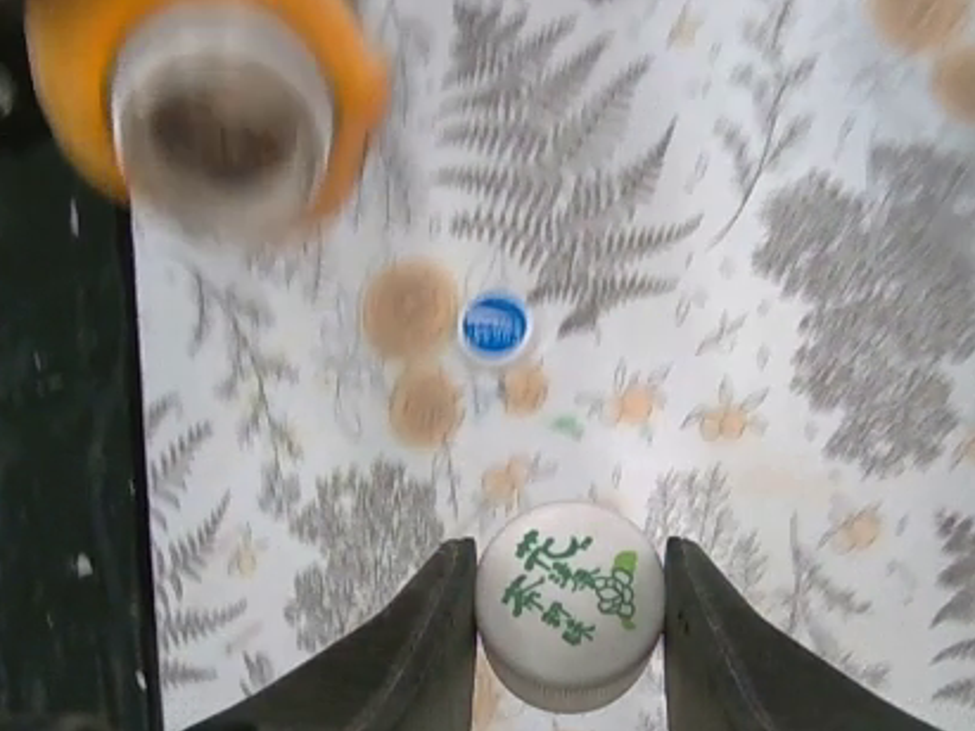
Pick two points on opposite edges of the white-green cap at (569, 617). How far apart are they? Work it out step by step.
True span ≈ 3.1 cm
Opposite edges: (569, 504), (569, 710)
Span in the image = 710 - 504 = 206 px
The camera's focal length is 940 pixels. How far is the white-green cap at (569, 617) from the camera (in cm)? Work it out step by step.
Depth = focal length · true span / span in the image = 940 · 3.1 / 206 = 14.1 cm
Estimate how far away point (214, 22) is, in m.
0.13
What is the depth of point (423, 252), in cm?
37.4
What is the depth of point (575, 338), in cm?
36.1
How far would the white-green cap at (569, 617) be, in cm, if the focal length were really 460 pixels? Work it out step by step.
Depth = focal length · true span / span in the image = 460 · 3.1 / 206 = 6.9 cm
